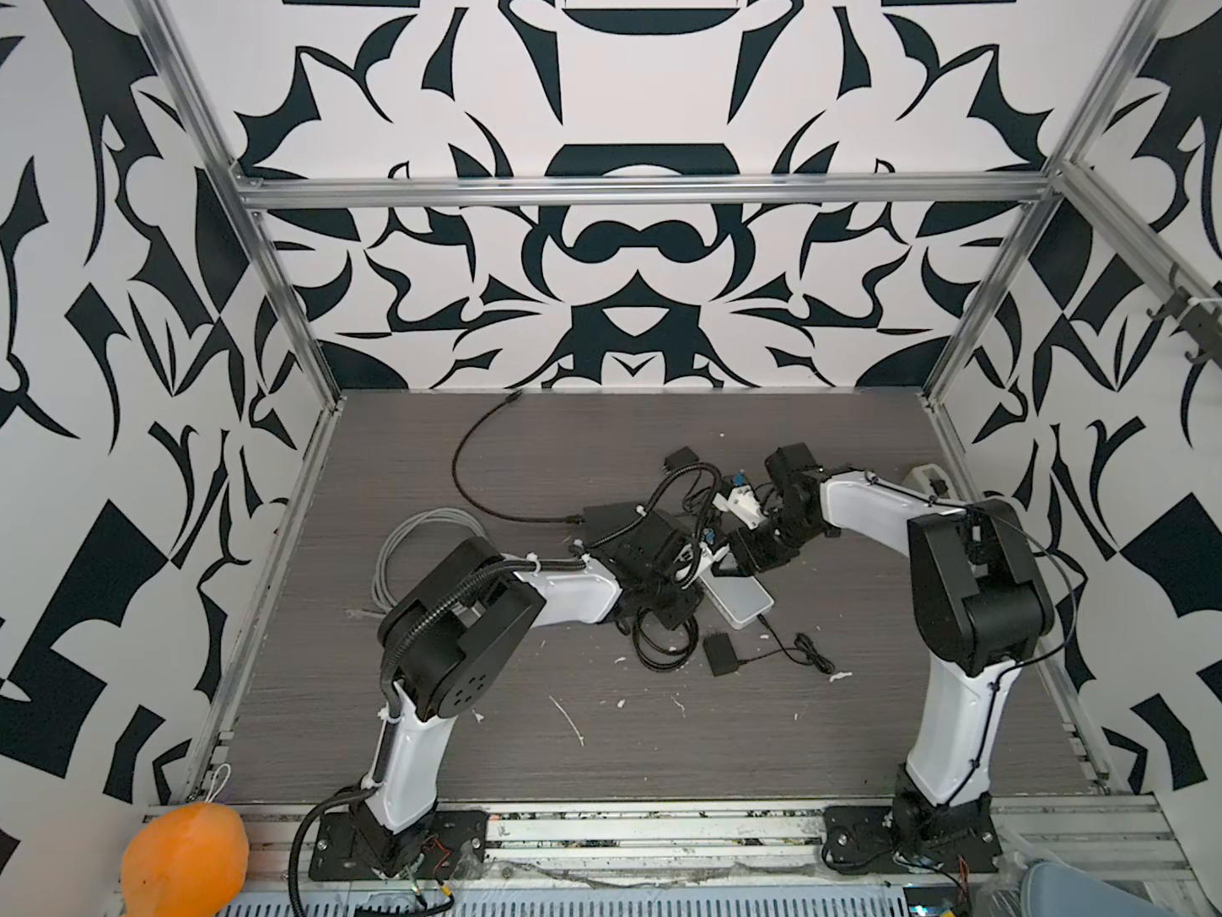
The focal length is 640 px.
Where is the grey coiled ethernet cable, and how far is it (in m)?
(395, 535), 1.016 m
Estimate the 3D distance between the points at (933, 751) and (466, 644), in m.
0.472
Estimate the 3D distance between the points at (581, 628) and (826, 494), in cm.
40.6
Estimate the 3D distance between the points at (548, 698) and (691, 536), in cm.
30.3
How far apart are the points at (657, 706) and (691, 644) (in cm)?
9.9
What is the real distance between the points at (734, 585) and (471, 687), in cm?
51.9
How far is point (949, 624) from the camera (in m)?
0.540
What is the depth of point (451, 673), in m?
0.506
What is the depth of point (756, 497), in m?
0.920
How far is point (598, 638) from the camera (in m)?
0.925
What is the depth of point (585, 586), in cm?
64.8
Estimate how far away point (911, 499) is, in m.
0.631
